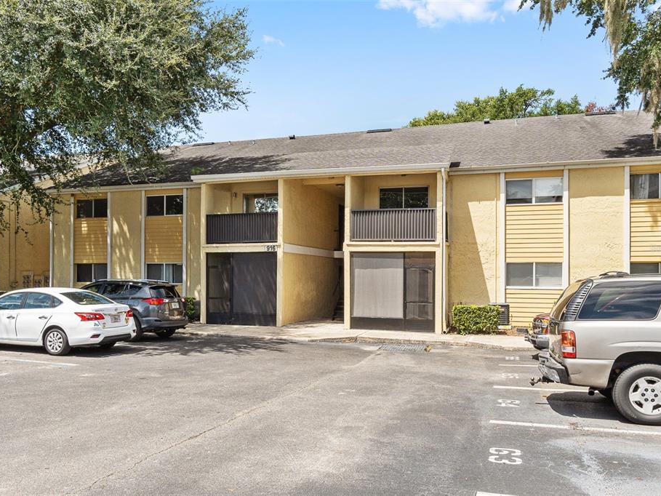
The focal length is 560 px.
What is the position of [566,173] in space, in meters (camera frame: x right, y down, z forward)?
(7.66, -2.42, 18.36)

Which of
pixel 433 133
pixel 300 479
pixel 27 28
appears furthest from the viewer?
pixel 433 133

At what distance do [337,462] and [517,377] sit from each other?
6.17 meters

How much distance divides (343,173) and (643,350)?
41.9 feet

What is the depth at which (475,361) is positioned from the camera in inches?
501

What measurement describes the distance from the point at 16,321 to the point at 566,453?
451 inches

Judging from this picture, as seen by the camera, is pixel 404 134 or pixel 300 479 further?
pixel 404 134

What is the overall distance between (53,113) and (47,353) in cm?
774

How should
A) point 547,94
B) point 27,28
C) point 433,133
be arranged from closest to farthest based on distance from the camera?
point 27,28 < point 433,133 < point 547,94

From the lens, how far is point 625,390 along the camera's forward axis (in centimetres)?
712

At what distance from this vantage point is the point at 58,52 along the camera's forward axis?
14.3 meters

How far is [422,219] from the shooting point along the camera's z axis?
18.3 m

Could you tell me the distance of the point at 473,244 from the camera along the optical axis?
19416 millimetres

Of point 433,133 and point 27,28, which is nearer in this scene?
point 27,28

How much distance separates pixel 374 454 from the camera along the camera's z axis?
5698 mm

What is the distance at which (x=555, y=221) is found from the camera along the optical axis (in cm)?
1853

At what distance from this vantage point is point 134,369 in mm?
10529

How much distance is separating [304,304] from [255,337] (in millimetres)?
4460

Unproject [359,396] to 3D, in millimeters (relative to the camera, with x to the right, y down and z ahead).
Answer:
(445, 2271, 8620)

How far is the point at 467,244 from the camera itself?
1948 cm

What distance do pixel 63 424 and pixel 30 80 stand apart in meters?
10.6

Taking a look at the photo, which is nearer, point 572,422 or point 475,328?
point 572,422

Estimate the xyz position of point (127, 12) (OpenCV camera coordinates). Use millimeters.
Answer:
(-5370, -6225, 14738)
